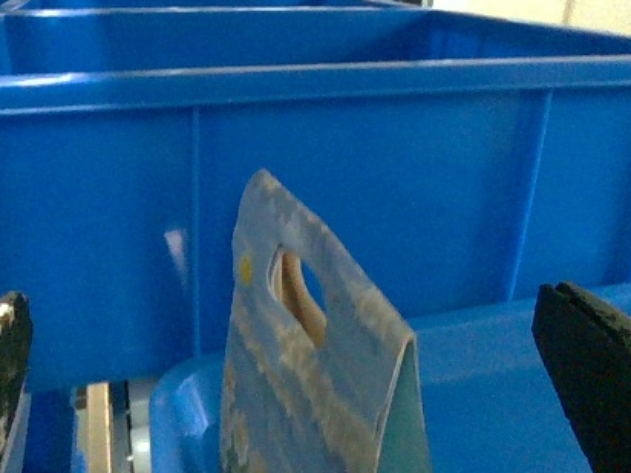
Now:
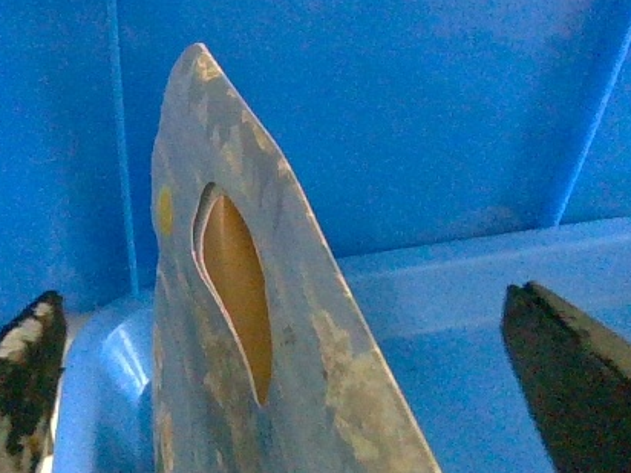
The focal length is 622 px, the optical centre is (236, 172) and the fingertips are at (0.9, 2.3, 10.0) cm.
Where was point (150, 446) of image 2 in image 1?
[218, 463]
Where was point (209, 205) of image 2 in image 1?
[277, 259]
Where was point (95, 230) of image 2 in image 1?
[169, 312]
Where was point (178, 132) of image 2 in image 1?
[254, 220]
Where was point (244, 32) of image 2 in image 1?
[280, 167]
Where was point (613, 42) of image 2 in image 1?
[528, 166]
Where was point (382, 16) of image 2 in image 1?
[373, 153]
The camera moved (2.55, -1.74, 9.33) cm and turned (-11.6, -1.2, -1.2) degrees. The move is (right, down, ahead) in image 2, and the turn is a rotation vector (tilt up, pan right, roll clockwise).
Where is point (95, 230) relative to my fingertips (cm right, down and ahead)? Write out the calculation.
Match in image 1: (169, 312)
Lens distortion: small
Without the rotation = (169, 312) rotated by (11.6, 1.2, 1.2) degrees = (182, 182)
Disparity in x = 182 − 95 = 87 px
Pixels from centre = 182 − 236 = -54 px
Depth = (focal length × move right − pixels from centre × move ahead) ÷ disparity = (622 × 2.55 − (-54) × 9.33) ÷ 87 = (1586.1 − (-503.82)) ÷ 87 = 2089.92 ÷ 87 = 24.0 cm
Right of the camera = (x − centre x) × depth ÷ focal length = (95 − 236) × 24.0 ÷ 622 = -5.4 cm
Down from the camera = (y − centre y) × depth ÷ focal length = (230 − 172) × 24.0 ÷ 622 = 2.2 cm
Offset = (right, down, depth) − fingertips = (-5.4, 2.2, 24.0) − (0.9, 2.3, 10.0) = (-6.3, -0.1, 14.0) cm
Between the fingers? no
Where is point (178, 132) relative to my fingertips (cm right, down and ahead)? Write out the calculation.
Match in image 1: (254, 220)
Lens distortion: small
Without the rotation = (254, 220) rotated by (11.6, 1.2, 1.2) degrees = (268, 94)
Disparity in x = 268 − 178 = 90 px
Pixels from centre = 268 − 236 = 32 px
Depth = (focal length × move right − pixels from centre × move ahead) ÷ disparity = (622 × 2.55 − 32 × 9.33) ÷ 90 = (1586.1 − 298.56) ÷ 90 = 1287.54 ÷ 90 = 14.3 cm
Right of the camera = (x − centre x) × depth ÷ focal length = (178 − 236) × 14.3 ÷ 622 = -1.3 cm
Down from the camera = (y − centre y) × depth ÷ focal length = (132 − 172) × 14.3 ÷ 622 = -0.9 cm
Offset = (right, down, depth) − fingertips = (-1.3, -0.9, 14.3) − (0.9, 2.3, 10.0) = (-2.2, -3.2, 4.3) cm
Between the fingers? no
